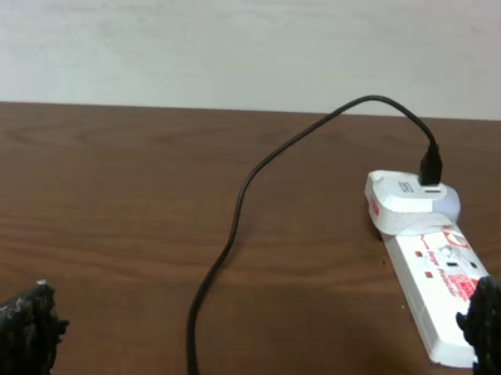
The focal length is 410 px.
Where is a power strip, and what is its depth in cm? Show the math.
Position in the image: (438, 266)
Endpoints: (398, 279), (471, 248)
Size in the image = √((471 - 398)² + (279 - 248)²) = 79 px
Physical size ≈ 6.1 cm
Depth = focal length × physical size / size in the image = 410 × 6.1 / 79 = 31.7 cm
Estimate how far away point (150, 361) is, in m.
0.260
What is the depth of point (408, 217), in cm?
32.5
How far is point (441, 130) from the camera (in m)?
0.562
